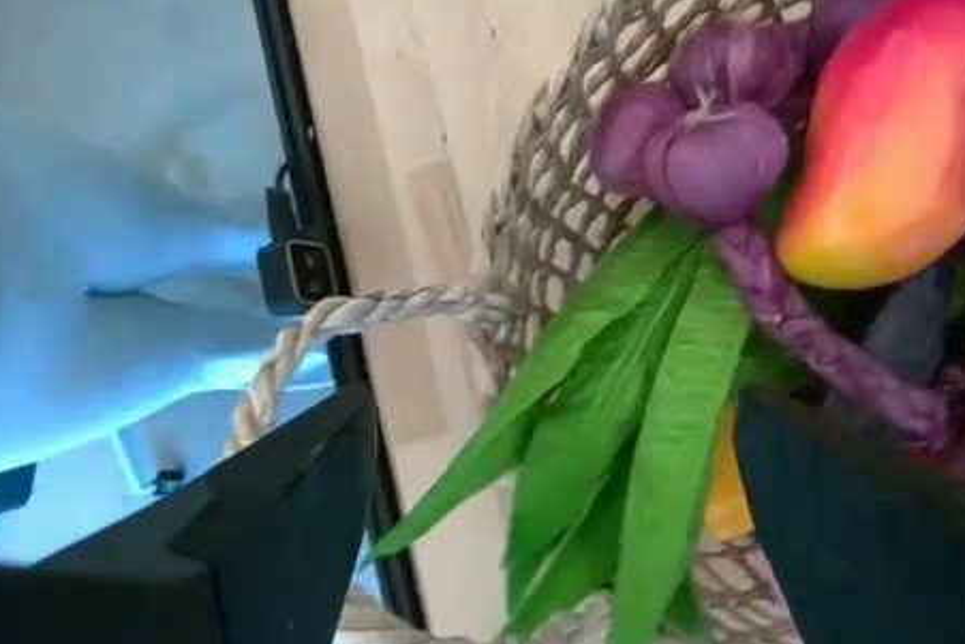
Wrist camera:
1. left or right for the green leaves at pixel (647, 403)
Right, judging by the image.
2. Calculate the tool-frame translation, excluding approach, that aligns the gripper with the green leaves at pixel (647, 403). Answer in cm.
It's 4.7 cm right and 7.4 cm down.
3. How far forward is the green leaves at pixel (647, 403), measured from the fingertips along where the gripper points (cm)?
The green leaves at pixel (647, 403): 13.0 cm.
